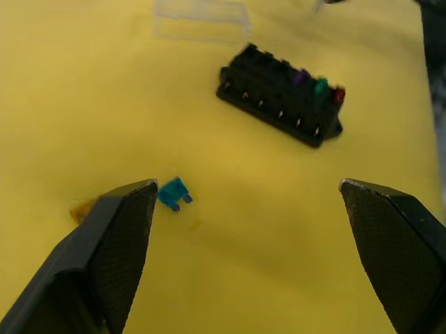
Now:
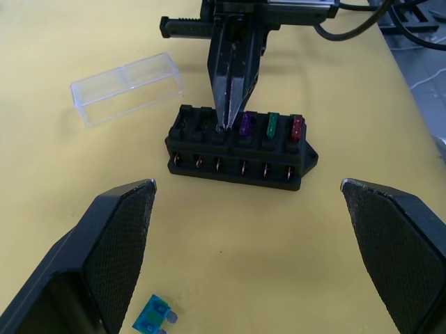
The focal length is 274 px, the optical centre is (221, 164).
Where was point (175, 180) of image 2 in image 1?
[218, 103]
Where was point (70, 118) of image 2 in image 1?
[140, 24]
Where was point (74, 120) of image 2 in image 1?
[143, 26]
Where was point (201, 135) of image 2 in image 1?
[259, 71]
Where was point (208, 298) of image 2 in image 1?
[220, 195]
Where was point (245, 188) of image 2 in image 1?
[275, 132]
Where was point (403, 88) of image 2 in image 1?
[431, 111]
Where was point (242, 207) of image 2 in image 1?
[268, 144]
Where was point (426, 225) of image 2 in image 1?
on the gripper
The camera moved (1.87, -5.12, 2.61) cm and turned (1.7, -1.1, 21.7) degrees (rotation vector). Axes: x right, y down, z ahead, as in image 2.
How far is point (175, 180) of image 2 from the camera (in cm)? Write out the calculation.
Match in image 1: (218, 103)
Lens distortion: small
With the camera's turn undone = (218, 103) rotated by (-1.7, 1.1, -21.7) degrees = (202, 116)
Parallax in y = 116 - 180 = -64 px
Pixels from centre = 116 - 164 = -48 px
Depth = (focal length · move down - pixels from centre · move ahead) / parallax = (274 · (-5.12) - (-48) · 2.61) / (-64) = (-1402.88 - (-125.28)) / (-64) = -1277.6 / (-64) = 20.0 cm
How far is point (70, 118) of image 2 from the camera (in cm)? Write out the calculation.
Match in image 1: (140, 24)
Lens distortion: small
With the camera's turn undone = (140, 24) rotated by (-1.7, 1.1, -21.7) degrees = (103, 73)
Parallax in y = 73 - 118 = -45 px
Pixels from centre = 73 - 164 = -91 px
Depth = (focal length · move down - pixels from centre · move ahead) / parallax = (274 · (-5.12) - (-91) · 2.61) / (-45) = (-1402.88 - (-237.51)) / (-45) = -1165.37 / (-45) = 25.9 cm
